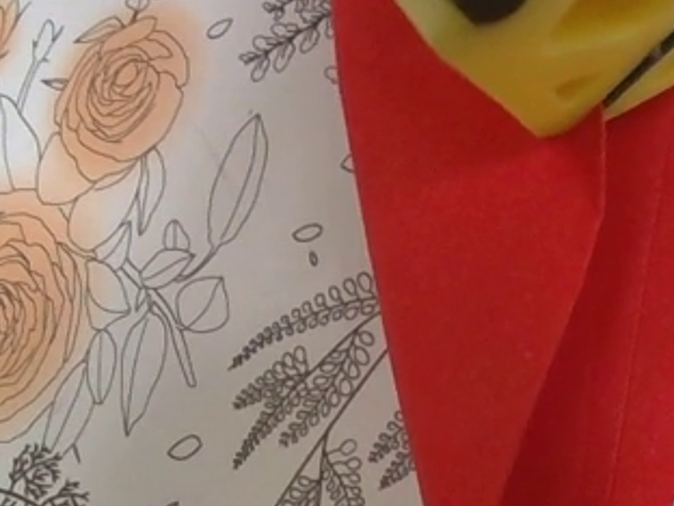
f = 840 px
<question>I'd like the distance from the camera to the point at (255, 455). Tell me briefly.</question>
<answer>4.5 inches from the camera.</answer>
<question>How far is the point at (126, 440) from where the picture was taken? Tell me briefly.</question>
<answer>Maybe 4.9 inches.</answer>
<question>Who's closer to the camera, the point at (59, 478) or the point at (465, 453)? Answer in a sentence.</question>
<answer>The point at (465, 453) is the nearer one.</answer>
<question>For my depth test, please say which of the point at (113, 126) and the point at (335, 318) is the farther object. Answer in a sentence.</question>
<answer>I'd go with the point at (113, 126).</answer>
<question>Estimate depth: the point at (156, 323). Tell me briefly.</question>
<answer>Looks like 5.1 inches.</answer>
